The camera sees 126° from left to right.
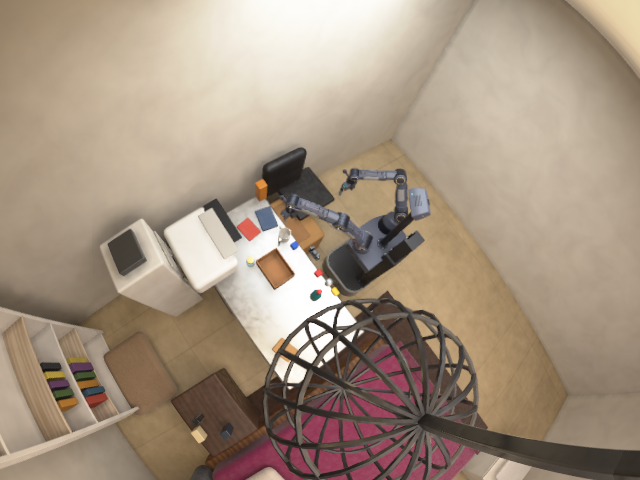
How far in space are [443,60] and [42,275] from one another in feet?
13.393

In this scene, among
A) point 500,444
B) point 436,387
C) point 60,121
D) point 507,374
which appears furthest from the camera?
point 507,374

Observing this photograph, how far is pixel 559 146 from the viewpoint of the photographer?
1962 millimetres

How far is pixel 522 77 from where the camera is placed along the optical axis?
75.23 inches

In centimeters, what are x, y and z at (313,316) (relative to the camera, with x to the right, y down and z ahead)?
(-1.9, 22.9, 84.6)

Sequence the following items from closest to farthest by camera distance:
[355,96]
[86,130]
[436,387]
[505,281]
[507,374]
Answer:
[436,387], [86,130], [355,96], [507,374], [505,281]

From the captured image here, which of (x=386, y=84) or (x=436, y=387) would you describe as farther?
(x=386, y=84)

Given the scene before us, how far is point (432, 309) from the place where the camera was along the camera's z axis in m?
3.041

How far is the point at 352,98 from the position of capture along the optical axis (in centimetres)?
231.6

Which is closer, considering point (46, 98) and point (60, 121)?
point (46, 98)

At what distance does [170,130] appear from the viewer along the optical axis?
4.523ft

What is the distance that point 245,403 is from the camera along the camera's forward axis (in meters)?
2.098

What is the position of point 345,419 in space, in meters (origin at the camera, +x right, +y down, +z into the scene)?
(0.052, 0.364, 0.509)

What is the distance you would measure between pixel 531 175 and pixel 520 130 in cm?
48.4

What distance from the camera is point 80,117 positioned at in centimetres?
89.0

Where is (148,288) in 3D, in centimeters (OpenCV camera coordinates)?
(-108.0, 30.5, 158.9)

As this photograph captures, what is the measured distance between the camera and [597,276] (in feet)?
6.890

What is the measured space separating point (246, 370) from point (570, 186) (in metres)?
3.598

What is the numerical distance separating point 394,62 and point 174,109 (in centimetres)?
187.5

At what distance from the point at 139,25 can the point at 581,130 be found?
3159 mm

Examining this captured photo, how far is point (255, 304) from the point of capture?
195.6cm

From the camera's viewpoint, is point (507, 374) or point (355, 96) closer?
point (355, 96)

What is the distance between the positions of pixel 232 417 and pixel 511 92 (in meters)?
3.692
